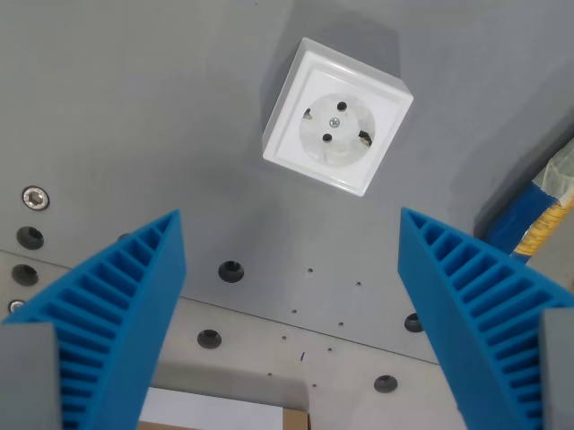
which of the spot at column 92, row 218 and the spot at column 82, row 338 does the camera see from farther away
A: the spot at column 92, row 218 B: the spot at column 82, row 338
A
depth check: the spot at column 239, row 258 beyond the spot at column 310, row 64?
A: Yes B: No
A
Do you think the spot at column 96, row 181 or the spot at column 216, row 396 is closer to the camera?
A: the spot at column 96, row 181 B: the spot at column 216, row 396
A
Range to the spot at column 397, row 136?
A: 18.3 cm B: 33.8 cm
B
